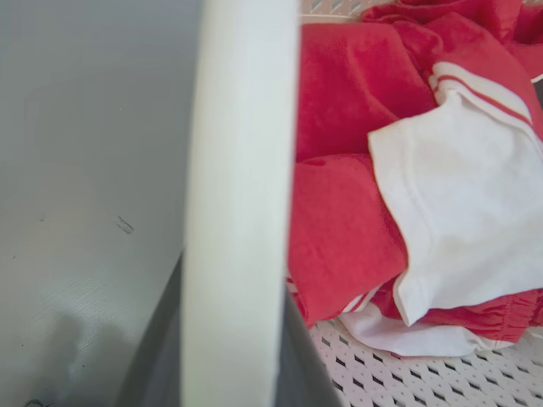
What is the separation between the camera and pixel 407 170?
6.10 inches

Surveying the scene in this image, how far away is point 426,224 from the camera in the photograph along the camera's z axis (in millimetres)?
167

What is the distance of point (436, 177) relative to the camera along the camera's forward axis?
0.532ft

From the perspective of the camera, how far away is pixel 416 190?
0.529ft

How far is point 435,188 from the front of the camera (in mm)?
164

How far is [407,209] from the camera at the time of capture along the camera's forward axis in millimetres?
161
